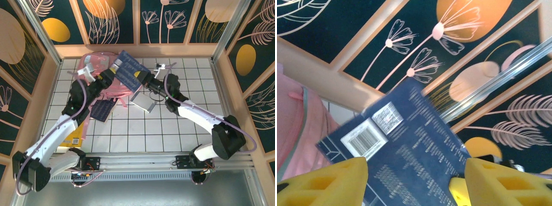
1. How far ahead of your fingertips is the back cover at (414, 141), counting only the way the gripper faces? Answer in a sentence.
To be level with the back cover at (414, 141), the gripper must still advance 7.7 centimeters.
